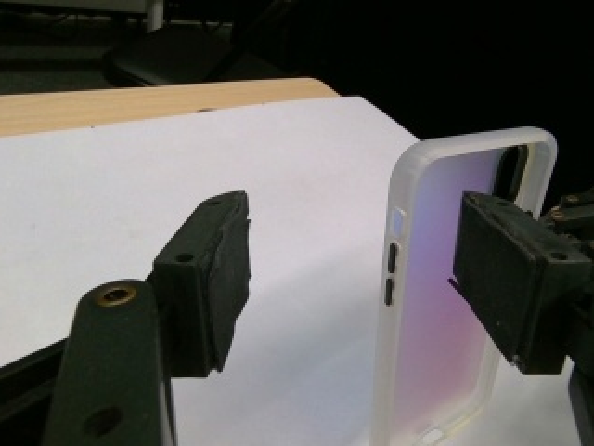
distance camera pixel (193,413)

0.234 m.

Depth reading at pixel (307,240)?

0.359 m.

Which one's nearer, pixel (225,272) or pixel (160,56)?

Pixel (225,272).

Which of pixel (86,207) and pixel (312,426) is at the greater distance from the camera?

Pixel (86,207).

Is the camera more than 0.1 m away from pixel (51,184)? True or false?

True.

